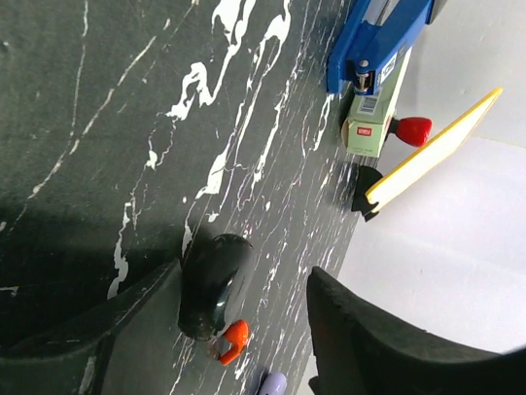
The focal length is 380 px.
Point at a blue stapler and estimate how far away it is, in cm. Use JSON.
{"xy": [370, 45], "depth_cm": 25.4}
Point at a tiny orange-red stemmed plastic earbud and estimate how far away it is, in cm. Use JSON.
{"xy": [236, 334], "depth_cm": 23.3}
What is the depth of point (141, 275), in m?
0.134
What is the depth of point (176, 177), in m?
0.135
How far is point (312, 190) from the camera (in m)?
0.331
